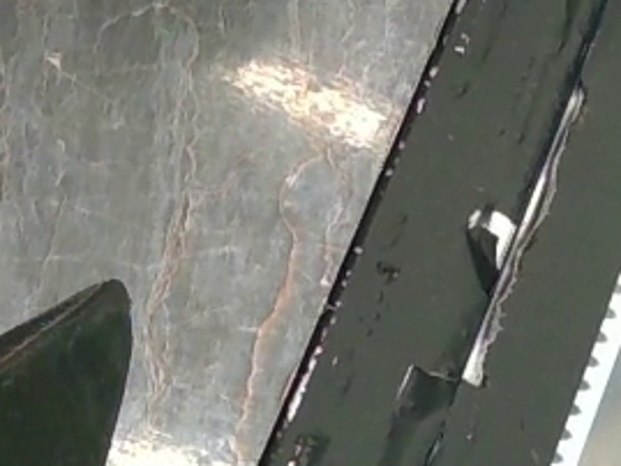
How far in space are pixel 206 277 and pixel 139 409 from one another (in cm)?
5.1

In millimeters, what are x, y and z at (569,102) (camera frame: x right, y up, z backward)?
(108, 55, -368)

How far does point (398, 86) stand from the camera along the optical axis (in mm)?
350

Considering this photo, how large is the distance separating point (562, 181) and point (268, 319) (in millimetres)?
135

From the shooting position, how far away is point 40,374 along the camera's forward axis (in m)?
0.116

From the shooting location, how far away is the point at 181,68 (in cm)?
32.6

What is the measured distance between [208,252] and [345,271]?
0.173ft

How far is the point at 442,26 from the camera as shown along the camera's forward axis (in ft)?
1.160

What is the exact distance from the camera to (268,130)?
33.7 centimetres

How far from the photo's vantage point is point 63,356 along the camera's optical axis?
0.404ft

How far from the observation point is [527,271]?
0.367 meters

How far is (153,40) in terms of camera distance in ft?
1.061

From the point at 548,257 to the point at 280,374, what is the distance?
120mm

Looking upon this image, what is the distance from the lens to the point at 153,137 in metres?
0.325

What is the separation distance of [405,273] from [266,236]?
0.187ft

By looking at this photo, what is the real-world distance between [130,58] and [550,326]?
0.647 feet

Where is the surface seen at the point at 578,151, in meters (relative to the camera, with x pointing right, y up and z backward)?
(0.113, 0.035, -0.371)

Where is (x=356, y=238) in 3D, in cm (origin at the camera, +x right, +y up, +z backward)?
(1.8, -0.2, -35.0)
